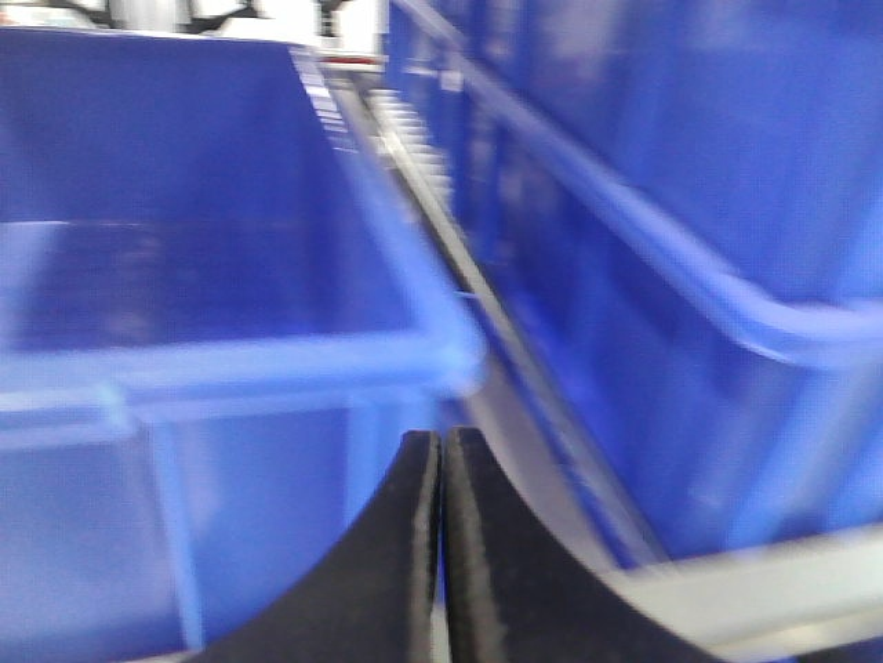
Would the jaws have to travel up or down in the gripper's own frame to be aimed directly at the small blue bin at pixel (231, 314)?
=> down
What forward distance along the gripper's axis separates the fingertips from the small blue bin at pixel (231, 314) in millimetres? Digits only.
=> 396
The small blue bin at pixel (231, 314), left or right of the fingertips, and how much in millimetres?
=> 158 left
